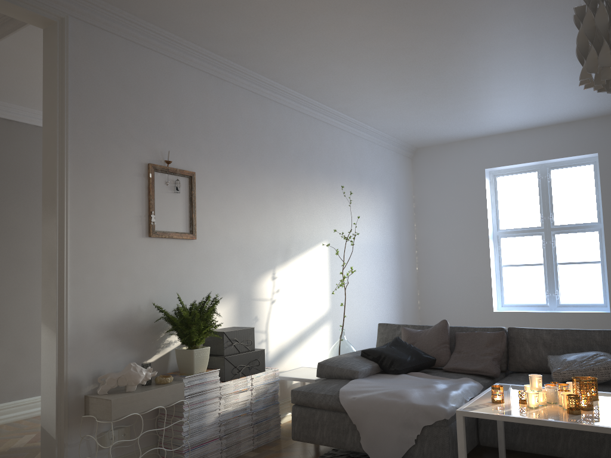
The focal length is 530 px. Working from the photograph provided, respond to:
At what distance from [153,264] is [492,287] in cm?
435

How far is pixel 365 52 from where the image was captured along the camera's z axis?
3.87 meters

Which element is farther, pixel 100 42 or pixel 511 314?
pixel 511 314

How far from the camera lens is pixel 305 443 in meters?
3.71

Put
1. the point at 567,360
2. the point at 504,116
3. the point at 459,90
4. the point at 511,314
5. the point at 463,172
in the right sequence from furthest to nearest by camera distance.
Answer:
1. the point at 463,172
2. the point at 511,314
3. the point at 504,116
4. the point at 459,90
5. the point at 567,360

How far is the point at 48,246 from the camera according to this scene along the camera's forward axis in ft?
9.41

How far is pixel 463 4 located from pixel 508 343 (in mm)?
2408

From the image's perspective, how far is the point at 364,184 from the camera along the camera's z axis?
19.0 ft

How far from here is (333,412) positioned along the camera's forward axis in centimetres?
332

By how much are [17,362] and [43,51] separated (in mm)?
2946

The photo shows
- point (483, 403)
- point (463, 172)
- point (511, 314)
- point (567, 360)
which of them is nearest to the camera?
point (483, 403)

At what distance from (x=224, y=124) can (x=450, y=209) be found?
360 cm

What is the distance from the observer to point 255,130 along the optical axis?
4282mm

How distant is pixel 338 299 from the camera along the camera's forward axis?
16.9ft

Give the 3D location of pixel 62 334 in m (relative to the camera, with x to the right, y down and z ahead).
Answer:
(-1.29, 0.51, 2.80)

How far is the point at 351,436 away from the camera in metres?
3.23

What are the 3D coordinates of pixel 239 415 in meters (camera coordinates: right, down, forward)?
(-0.44, 1.18, 3.52)

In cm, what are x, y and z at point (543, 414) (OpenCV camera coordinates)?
(108, 80, 241)

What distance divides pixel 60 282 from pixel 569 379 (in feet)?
9.92

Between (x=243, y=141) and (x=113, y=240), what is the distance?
1.44 meters

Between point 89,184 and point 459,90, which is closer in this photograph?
point 89,184

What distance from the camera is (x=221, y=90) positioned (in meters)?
3.98
